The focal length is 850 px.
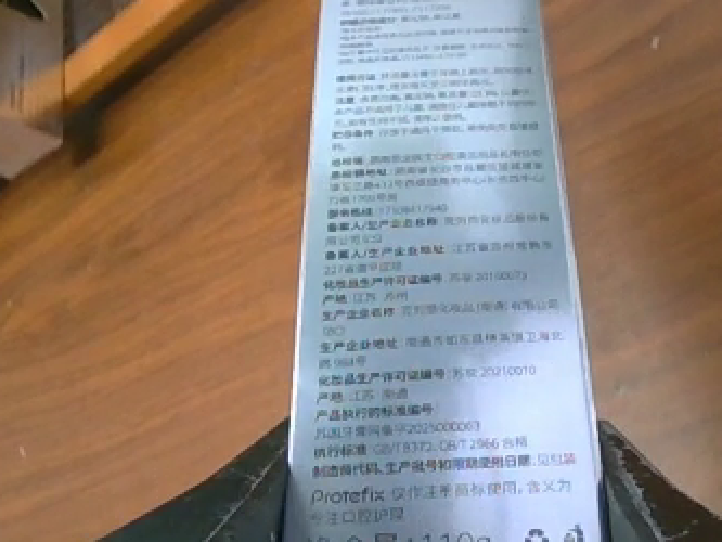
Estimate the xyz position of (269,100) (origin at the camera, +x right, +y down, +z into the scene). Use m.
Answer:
(-0.036, -0.070, 0.364)

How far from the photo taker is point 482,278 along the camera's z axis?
0.425 ft

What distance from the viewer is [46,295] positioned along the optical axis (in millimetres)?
439

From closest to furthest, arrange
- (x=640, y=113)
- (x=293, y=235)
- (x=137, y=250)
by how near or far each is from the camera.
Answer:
(x=640, y=113) < (x=293, y=235) < (x=137, y=250)

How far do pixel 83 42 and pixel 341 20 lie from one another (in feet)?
1.00

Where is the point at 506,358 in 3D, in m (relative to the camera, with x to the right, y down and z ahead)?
(0.021, 0.013, 0.122)

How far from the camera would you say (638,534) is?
0.09m

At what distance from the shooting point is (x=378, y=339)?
127 mm

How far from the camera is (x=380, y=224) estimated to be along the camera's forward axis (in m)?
0.14

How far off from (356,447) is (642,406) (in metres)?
0.14

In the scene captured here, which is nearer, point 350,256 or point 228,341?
point 350,256

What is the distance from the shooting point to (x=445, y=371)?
4.81 inches

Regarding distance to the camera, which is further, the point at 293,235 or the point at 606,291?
the point at 293,235

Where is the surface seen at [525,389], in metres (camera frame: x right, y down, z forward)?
(0.024, 0.017, 0.119)

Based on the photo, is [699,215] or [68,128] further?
[68,128]

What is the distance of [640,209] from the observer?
244 mm

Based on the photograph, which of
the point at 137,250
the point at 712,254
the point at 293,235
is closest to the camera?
the point at 712,254

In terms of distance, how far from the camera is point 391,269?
133 millimetres

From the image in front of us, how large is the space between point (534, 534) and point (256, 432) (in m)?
0.23

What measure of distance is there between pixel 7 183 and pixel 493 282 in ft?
1.37

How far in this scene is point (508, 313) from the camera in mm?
126

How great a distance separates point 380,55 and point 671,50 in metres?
0.13
